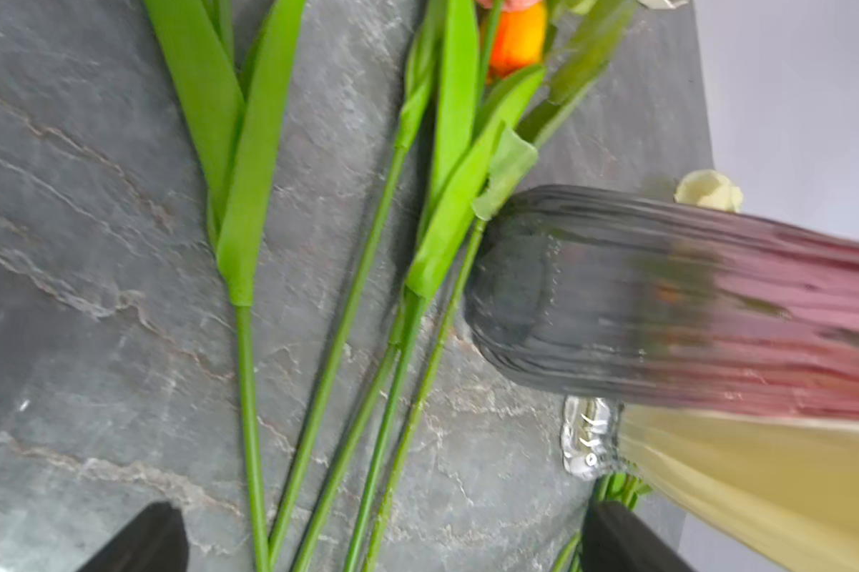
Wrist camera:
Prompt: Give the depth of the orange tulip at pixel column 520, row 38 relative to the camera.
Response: Approximately 21.6 centimeters.

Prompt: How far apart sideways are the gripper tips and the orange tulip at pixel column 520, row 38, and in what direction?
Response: 6.5 centimeters right.

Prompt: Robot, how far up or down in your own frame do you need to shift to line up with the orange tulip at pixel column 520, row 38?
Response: 7.1 centimeters up.

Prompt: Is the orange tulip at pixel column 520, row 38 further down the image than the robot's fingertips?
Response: No.

